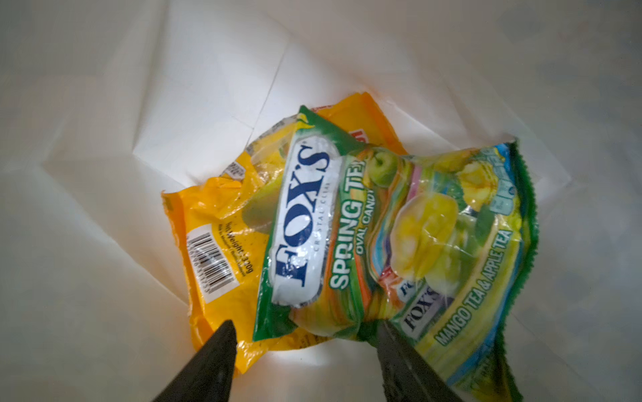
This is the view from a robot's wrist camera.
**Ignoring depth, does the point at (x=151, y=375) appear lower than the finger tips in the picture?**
Yes.

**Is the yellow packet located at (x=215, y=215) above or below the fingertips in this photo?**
The yellow packet located at (x=215, y=215) appears above the fingertips in the photo.

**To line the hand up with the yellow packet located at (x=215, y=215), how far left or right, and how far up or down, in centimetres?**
Move 6.2 centimetres left and 1.0 centimetres up.

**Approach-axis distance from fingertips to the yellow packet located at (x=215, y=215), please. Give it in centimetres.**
The yellow packet located at (x=215, y=215): 7.5 centimetres.

